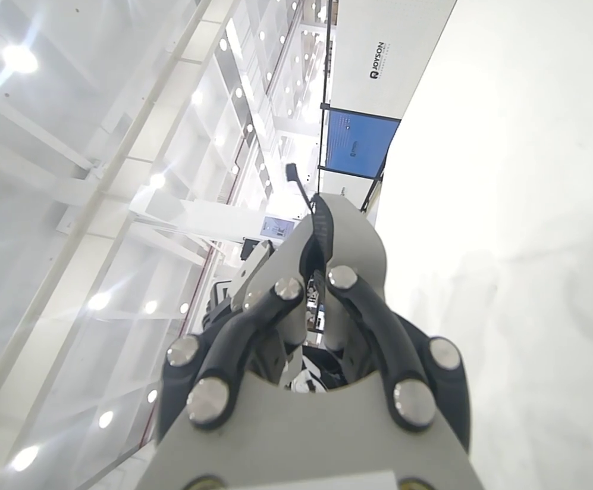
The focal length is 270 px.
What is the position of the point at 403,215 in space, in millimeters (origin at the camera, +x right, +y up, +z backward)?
(183, 50, -423)

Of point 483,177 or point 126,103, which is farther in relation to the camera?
point 126,103

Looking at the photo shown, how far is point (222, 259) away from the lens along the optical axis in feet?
16.586

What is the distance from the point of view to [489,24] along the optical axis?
0.211m

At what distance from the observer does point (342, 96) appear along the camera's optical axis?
2.197 meters

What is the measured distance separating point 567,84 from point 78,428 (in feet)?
17.721

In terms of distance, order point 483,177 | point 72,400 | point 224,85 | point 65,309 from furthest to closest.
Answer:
point 224,85, point 72,400, point 65,309, point 483,177

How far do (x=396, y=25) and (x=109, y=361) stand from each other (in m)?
5.075

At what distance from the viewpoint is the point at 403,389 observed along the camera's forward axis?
6.2 centimetres

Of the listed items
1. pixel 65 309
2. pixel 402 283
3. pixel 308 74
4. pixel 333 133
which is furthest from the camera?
pixel 308 74

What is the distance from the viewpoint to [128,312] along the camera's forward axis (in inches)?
165.83

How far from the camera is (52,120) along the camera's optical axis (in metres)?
3.061

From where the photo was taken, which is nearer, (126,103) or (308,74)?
(126,103)

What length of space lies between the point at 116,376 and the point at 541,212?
5307mm

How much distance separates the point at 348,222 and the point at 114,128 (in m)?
4.440

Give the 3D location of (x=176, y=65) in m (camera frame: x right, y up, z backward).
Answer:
(-1.657, 2.542, -3.725)

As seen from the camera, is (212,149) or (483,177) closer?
(483,177)

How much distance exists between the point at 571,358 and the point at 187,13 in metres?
5.479

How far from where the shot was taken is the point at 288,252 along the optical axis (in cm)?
11.4

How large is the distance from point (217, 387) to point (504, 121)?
0.797 feet

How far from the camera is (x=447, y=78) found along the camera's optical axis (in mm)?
309

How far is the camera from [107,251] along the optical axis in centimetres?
334.6

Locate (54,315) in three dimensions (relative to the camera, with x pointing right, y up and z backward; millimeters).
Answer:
(-2421, -676, -3260)
